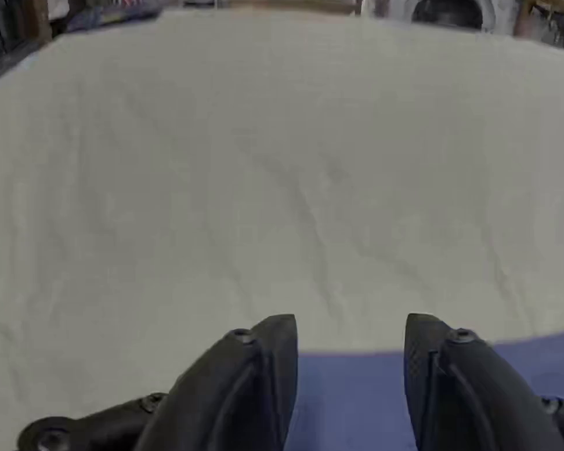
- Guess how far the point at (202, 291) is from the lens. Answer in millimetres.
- It's roughly 269 millimetres from the lens.
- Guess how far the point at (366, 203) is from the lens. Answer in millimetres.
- It's roughly 326 millimetres from the lens.
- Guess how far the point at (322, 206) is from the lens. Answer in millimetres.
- It's roughly 324 millimetres from the lens.
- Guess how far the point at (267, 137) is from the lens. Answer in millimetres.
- It's roughly 398 millimetres from the lens.
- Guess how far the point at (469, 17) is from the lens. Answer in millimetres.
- It's roughly 1141 millimetres from the lens.
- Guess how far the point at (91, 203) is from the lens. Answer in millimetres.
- It's roughly 327 millimetres from the lens.
